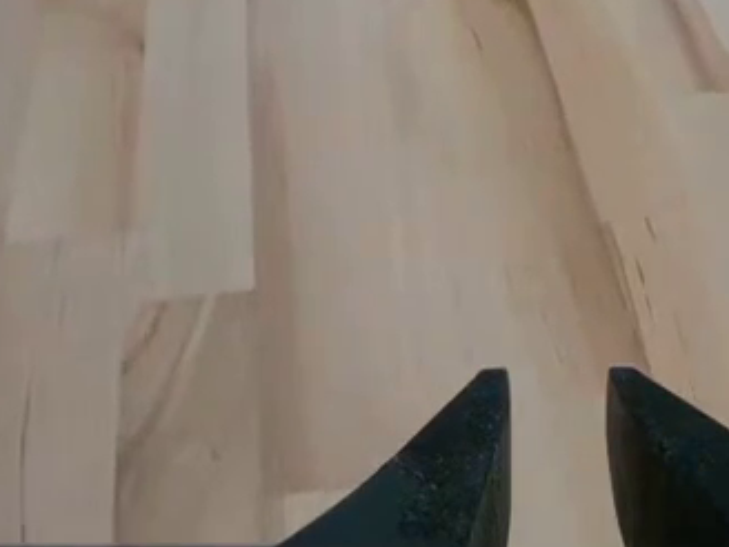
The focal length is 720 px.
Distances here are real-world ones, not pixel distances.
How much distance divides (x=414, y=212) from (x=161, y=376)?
11.2 cm

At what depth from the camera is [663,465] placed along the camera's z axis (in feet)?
0.26

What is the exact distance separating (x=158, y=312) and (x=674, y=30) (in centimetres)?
27.6

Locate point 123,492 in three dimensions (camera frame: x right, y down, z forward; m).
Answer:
(-0.075, 0.070, 0.247)

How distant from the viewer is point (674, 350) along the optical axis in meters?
0.26

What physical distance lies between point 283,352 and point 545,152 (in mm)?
140

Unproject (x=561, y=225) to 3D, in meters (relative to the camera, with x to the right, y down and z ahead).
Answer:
(0.081, -0.020, 0.288)

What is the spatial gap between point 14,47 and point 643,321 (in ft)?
0.99

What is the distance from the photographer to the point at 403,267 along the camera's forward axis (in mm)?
283

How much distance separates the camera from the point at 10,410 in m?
0.27

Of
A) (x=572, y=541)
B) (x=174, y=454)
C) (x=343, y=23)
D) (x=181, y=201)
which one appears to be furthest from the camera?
(x=343, y=23)

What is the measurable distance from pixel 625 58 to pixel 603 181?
7.9 centimetres

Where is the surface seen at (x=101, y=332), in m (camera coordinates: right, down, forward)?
(-0.092, 0.021, 0.278)

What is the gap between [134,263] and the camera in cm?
29.2

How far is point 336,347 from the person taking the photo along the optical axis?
0.27 m

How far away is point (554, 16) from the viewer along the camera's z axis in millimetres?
354

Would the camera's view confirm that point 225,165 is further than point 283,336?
Yes

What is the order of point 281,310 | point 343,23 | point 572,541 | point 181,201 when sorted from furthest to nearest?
point 343,23 > point 181,201 > point 281,310 > point 572,541

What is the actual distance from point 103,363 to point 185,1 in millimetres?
191

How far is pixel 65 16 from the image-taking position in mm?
367

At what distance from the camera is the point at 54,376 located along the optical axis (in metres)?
0.27

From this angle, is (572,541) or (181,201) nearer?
(572,541)
